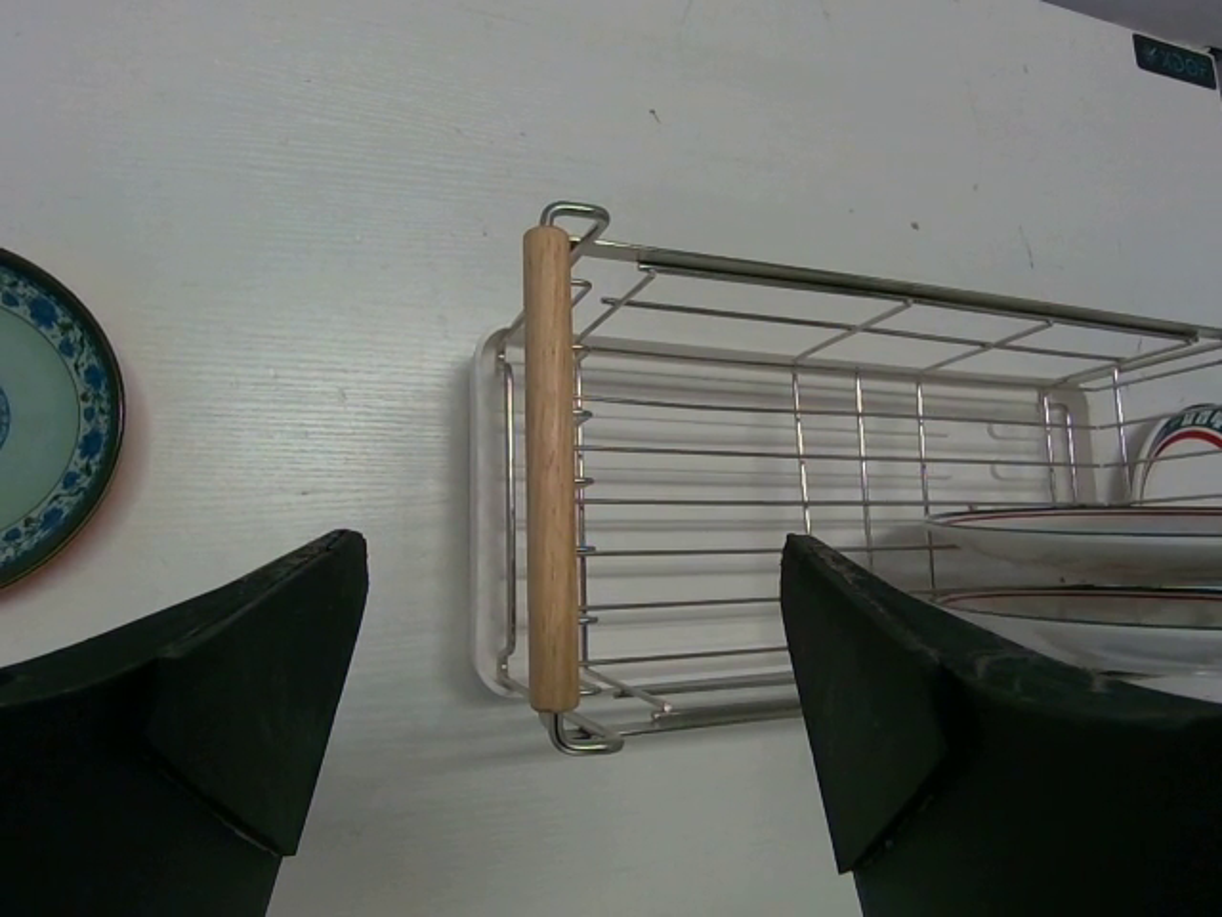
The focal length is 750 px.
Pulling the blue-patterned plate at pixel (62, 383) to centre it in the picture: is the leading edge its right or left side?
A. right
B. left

A

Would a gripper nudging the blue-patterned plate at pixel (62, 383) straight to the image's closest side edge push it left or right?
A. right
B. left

B

